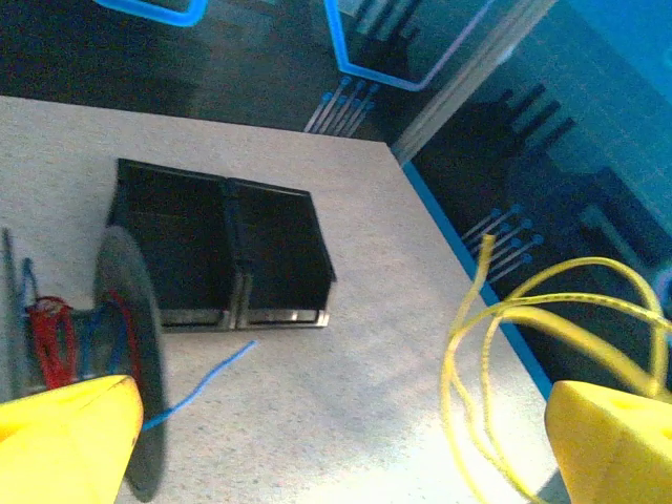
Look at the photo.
Question: From the camera's view, which way would the grey spool seen at (124,362) have to be slid to move it toward the gripper, left or right?
Answer: right

Question: If something struck the black bin seen at (226,247) on its left as seen in the photo, would the black bin seen at (226,247) move toward the middle or the edge of the frame?
Answer: the middle

